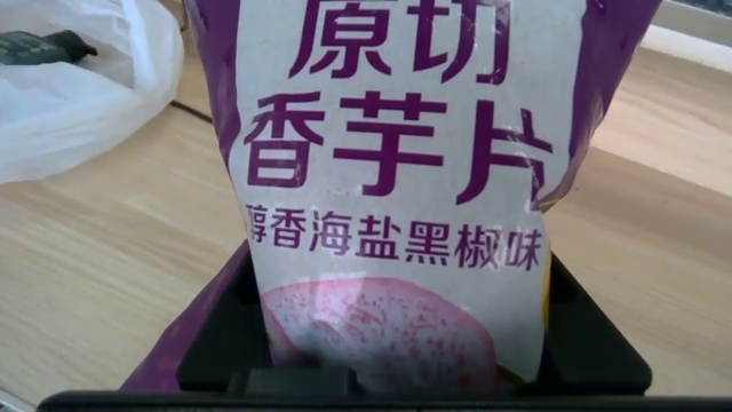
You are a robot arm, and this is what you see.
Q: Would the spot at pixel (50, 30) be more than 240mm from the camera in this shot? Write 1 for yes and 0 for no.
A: 1
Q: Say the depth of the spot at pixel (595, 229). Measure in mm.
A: About 385mm.
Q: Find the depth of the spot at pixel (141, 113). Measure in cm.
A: About 33.4cm.
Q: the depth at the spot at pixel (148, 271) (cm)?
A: About 26.9cm.
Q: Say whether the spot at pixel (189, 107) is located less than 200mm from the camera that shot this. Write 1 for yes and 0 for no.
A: 0
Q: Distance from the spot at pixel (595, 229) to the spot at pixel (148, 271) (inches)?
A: About 16.2in.
